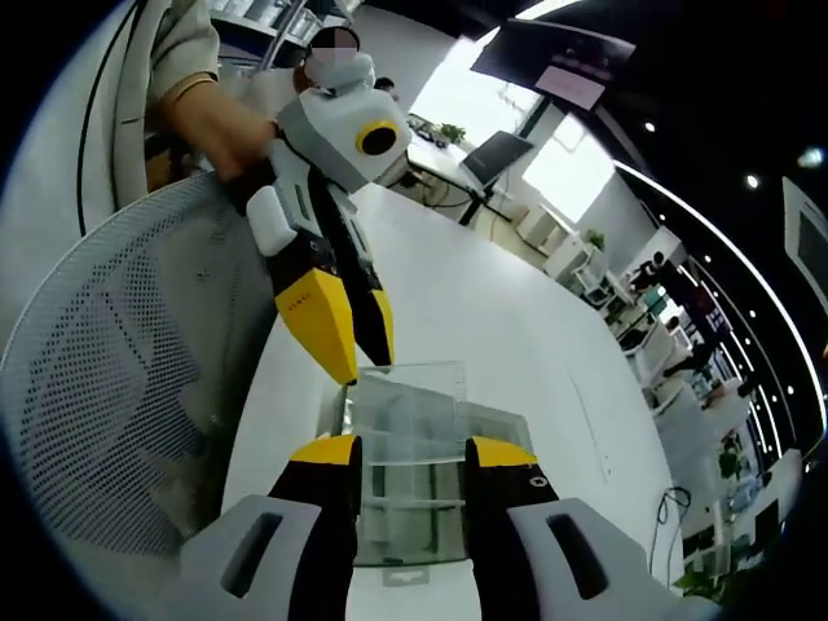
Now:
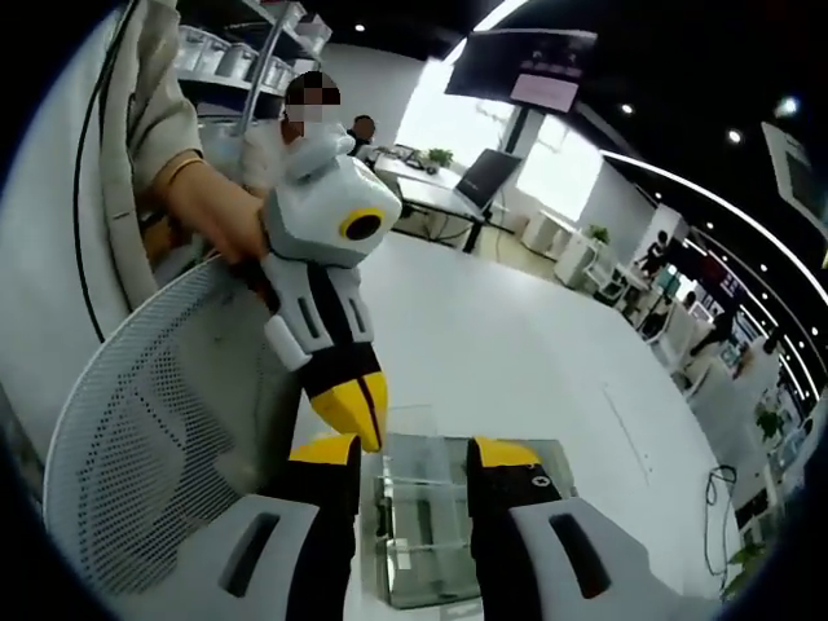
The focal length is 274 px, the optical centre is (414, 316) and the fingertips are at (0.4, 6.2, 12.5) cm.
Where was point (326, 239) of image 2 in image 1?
[339, 145]
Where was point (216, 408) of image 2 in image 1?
[186, 334]
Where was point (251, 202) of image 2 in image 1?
[260, 119]
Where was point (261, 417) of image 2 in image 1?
[230, 353]
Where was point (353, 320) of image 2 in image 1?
[355, 236]
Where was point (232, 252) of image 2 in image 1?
[232, 163]
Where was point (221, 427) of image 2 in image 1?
[189, 356]
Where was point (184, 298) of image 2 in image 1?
[173, 205]
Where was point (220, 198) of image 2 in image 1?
[228, 115]
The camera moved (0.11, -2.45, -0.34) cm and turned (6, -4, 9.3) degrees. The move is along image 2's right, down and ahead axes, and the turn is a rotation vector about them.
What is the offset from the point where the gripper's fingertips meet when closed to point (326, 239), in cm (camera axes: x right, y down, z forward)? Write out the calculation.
Same point in image 1: (339, 145)
Lens distortion: too large to triangulate
Depth ≈ 15.0 cm
Right of the camera ≈ -5.2 cm
Down from the camera ≈ -4.5 cm
From the fingertips = (right, down, depth) − fingertips = (-5.2, -4.5, 15.0) − (0.4, 6.2, 12.5) = (-5.6, -10.7, 2.5) cm
Would the fingertips close on that exact spot? no
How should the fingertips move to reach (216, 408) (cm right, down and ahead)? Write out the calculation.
Same point in image 1: (186, 334)
Lens distortion: too large to triangulate
Depth ≈ 18.1 cm
Right of the camera ≈ -17.1 cm
Down from the camera ≈ 7.9 cm
From the fingertips = (right, down, depth) − fingertips = (-17.1, 7.9, 18.1) − (0.4, 6.2, 12.5) = (-17.5, 1.7, 5.6) cm
Would the fingertips close on that exact spot? no
